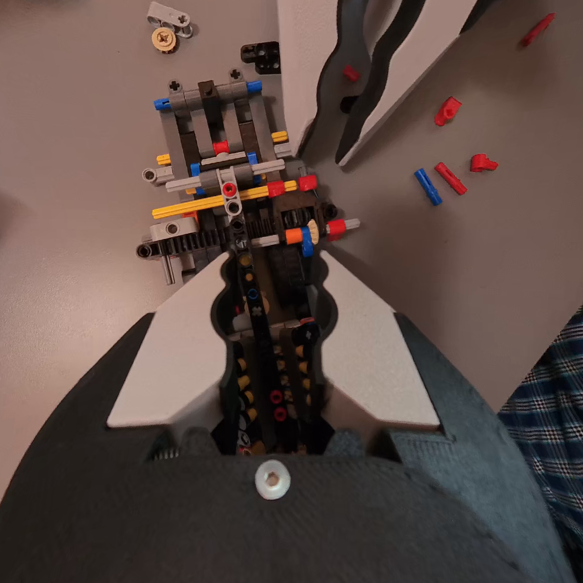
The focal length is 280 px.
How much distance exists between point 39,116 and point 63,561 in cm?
19.7

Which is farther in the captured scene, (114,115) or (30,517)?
(114,115)

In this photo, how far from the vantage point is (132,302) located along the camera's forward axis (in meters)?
0.15

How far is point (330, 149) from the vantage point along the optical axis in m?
0.17

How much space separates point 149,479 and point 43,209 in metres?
0.16

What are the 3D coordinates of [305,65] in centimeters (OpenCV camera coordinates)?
(0.5, -8.8, 10.7)

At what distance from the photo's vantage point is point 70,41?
143mm

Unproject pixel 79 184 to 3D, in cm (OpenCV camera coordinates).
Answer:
(-11.7, -5.8, 14.6)

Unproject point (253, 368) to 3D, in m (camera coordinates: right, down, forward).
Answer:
(-0.019, 0.036, 0.135)

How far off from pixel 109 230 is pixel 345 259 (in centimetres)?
13.5

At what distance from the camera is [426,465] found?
58mm

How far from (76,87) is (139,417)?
0.18 meters

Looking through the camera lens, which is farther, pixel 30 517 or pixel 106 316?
pixel 106 316

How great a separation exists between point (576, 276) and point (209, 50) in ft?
0.87

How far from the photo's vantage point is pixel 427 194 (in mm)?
176

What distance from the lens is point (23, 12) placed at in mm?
138

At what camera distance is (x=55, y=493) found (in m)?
0.05

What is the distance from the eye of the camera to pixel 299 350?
0.14 metres

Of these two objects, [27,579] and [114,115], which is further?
[114,115]

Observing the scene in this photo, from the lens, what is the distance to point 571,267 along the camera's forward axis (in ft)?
0.64
